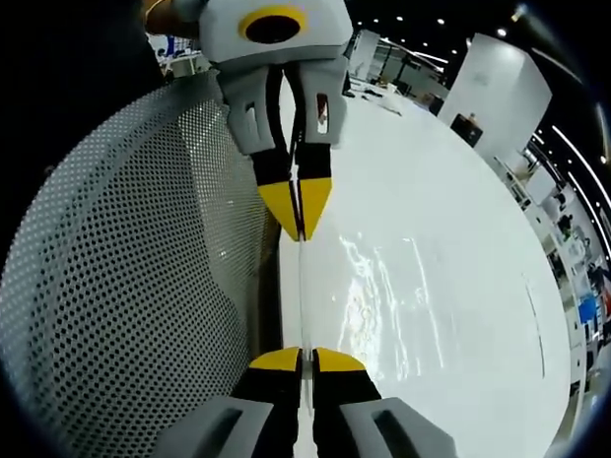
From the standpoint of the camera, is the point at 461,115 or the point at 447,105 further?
the point at 447,105

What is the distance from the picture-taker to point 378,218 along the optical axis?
0.270 m

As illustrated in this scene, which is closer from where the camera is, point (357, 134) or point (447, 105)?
point (357, 134)

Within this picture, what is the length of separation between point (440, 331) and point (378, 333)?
0.087 m

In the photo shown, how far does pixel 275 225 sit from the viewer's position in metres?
0.230

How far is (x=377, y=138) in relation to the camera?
1.505ft

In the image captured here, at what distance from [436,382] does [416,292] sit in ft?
0.364

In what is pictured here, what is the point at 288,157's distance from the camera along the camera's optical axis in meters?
0.133

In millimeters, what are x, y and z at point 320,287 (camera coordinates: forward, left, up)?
(191, -15, -55)

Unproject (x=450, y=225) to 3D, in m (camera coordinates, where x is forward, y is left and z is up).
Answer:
(0.310, -0.262, 0.012)

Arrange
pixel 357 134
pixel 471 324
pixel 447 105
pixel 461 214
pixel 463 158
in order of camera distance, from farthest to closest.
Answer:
pixel 447 105 → pixel 463 158 → pixel 357 134 → pixel 461 214 → pixel 471 324

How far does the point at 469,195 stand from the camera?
16.75 inches

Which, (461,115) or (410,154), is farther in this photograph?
(461,115)

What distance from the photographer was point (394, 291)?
20.4cm

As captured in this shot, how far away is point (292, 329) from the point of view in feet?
0.526

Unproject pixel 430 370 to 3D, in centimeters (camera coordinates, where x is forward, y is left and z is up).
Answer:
(15.0, -13.2, -14.5)

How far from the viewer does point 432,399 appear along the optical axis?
0.128 metres

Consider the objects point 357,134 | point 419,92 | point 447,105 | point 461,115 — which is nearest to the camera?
point 357,134

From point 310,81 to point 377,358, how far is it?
0.730ft

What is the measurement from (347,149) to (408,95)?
5.245 metres

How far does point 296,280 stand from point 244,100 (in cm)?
15.5

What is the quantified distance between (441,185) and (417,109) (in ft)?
3.515

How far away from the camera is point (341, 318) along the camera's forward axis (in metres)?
0.175
